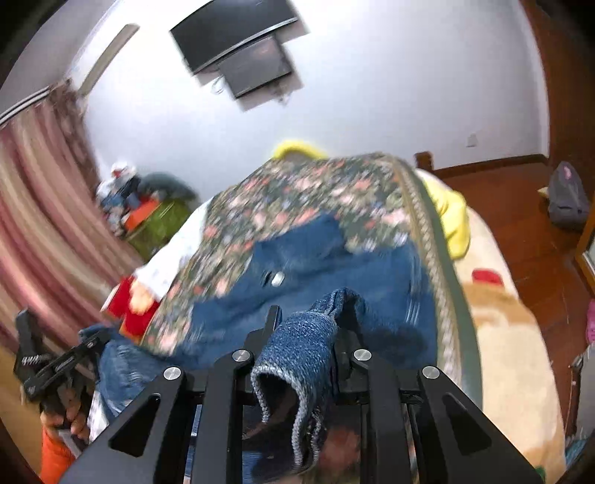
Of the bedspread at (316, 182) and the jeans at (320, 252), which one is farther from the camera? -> The bedspread.
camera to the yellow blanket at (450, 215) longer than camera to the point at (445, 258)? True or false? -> True.
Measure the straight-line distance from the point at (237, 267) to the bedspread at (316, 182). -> 36.1 centimetres.
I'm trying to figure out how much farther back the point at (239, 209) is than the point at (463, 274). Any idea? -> 39.4 centimetres.
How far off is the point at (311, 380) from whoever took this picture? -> 6.5 centimetres.
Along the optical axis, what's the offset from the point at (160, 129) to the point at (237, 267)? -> -79.3 centimetres.
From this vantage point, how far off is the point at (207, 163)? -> 151.9 centimetres.
